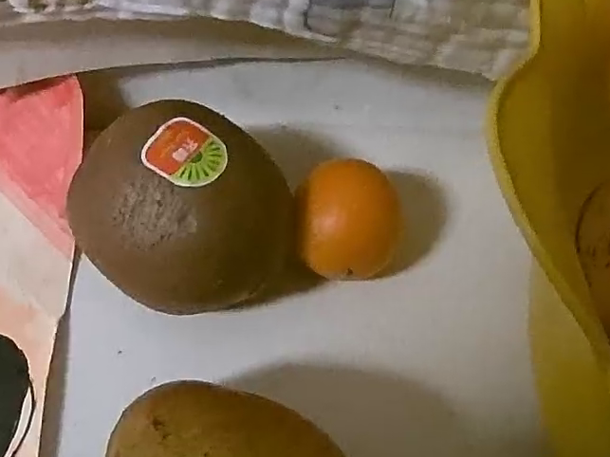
is the brown kiwi left or right of the yellow bowl @ x=557, y=249 in this picture? Left.
In terms of width, is the small orange kumquat smaller than 4 centimeters? True or false? True.
Looking through the camera, how would the small orange kumquat @ x=348, y=219 have to move, left/right, up/down and forward/back, to end up at the brown kiwi @ x=177, y=207? A rough figure will do. Left: 5 centimeters, up: 0 centimeters, back: 1 centimeter.
